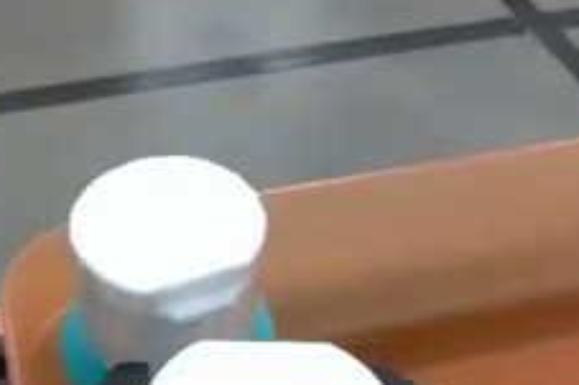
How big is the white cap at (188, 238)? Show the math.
True span ≈ 2.6 cm
Edges: (70, 238), (263, 238)
Span in the image = 263 - 70 = 193 px
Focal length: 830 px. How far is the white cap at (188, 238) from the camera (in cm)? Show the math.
Distance = focal length × true span / span in the image = 830 × 2.6 / 193 = 11.2 cm
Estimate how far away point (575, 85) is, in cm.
174.3
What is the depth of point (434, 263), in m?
0.198
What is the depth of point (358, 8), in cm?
195.4
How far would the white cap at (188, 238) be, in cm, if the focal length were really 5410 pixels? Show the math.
Distance = focal length × true span / span in the image = 5410 × 2.6 / 193 = 72.9 cm
